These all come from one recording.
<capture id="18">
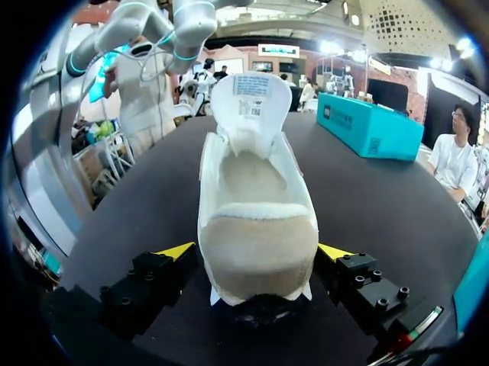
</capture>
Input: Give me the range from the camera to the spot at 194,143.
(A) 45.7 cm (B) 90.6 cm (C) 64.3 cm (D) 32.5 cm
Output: (A)
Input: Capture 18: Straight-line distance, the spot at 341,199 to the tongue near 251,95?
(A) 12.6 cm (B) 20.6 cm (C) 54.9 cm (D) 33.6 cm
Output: (B)
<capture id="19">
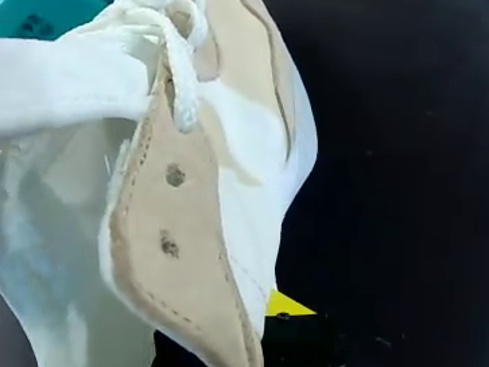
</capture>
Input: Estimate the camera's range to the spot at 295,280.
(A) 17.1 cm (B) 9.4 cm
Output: (A)
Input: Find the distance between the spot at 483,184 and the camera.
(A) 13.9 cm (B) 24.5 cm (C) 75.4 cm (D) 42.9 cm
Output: (A)
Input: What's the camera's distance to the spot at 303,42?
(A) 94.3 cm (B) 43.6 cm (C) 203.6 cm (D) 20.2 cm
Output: (D)
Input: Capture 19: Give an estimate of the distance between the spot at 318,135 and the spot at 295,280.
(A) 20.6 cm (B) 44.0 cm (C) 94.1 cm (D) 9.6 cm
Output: (D)
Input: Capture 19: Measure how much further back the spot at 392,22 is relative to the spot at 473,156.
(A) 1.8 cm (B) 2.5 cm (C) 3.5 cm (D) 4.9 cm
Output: (C)
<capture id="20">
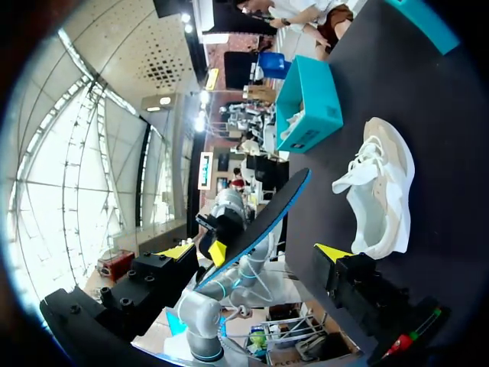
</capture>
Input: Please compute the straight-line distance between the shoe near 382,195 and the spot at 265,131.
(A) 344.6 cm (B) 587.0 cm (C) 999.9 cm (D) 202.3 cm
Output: (D)
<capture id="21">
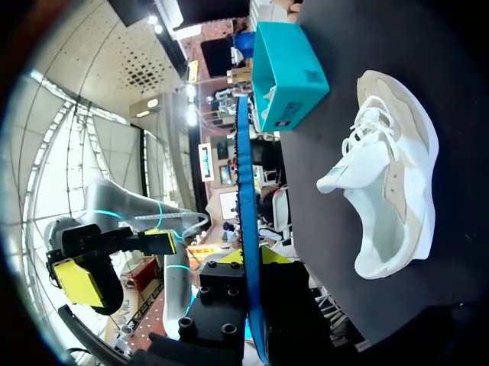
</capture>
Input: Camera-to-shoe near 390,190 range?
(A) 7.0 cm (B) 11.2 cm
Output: (B)
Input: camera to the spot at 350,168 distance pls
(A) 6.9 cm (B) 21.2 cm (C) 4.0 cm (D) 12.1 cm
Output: (D)
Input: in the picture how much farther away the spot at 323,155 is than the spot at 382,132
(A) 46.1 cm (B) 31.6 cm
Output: (B)
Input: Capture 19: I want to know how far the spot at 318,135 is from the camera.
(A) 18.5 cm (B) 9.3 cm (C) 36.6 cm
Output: (A)
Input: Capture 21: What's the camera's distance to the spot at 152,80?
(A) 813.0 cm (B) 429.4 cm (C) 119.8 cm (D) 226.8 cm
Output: (B)
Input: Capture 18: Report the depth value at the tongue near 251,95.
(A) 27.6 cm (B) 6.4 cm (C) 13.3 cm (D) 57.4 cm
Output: (C)
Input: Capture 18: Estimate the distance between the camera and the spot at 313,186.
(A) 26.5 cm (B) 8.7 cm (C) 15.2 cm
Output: (A)
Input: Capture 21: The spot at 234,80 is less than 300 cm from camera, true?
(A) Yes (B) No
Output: (B)
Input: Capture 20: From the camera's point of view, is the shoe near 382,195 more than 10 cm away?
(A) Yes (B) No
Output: (A)
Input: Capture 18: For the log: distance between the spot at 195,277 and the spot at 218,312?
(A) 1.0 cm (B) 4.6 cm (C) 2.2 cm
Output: (B)
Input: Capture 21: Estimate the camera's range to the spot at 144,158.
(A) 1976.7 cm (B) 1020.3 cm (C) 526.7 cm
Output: (C)
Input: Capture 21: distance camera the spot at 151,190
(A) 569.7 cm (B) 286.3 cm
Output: (A)
